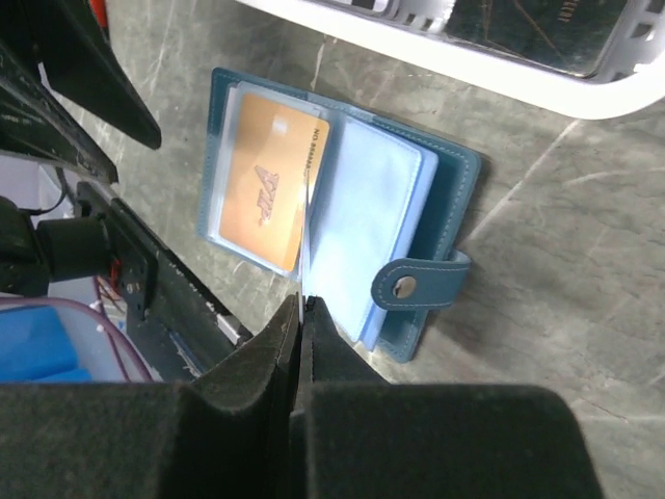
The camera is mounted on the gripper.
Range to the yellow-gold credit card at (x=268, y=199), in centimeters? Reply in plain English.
24.6 centimeters, roughly.
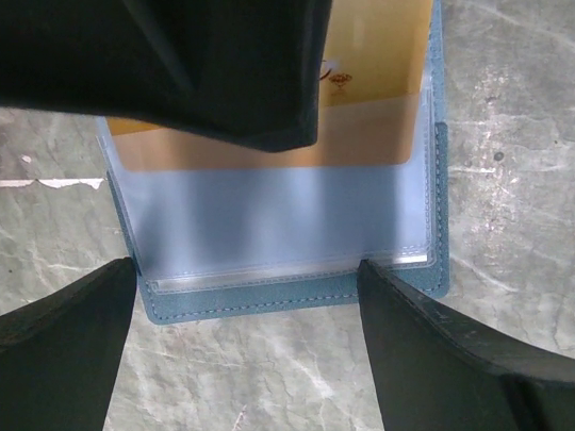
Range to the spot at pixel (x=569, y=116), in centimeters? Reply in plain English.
13.3 centimeters, roughly.
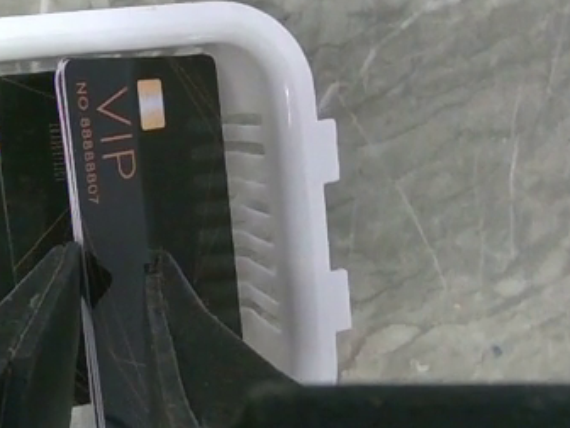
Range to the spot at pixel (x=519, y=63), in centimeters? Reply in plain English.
23.1 centimeters, roughly.
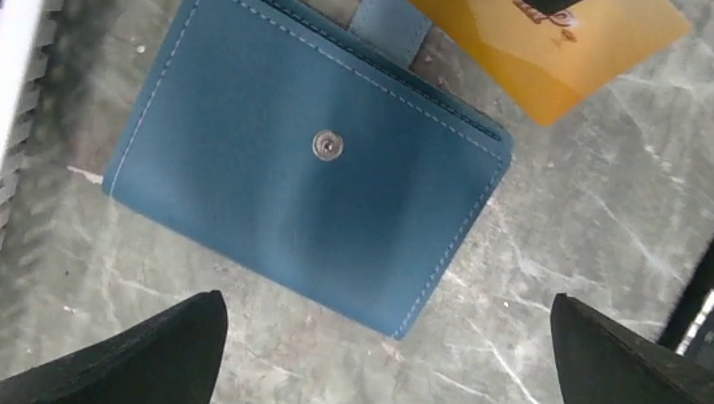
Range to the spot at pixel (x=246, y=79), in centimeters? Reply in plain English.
16.9 centimeters, roughly.
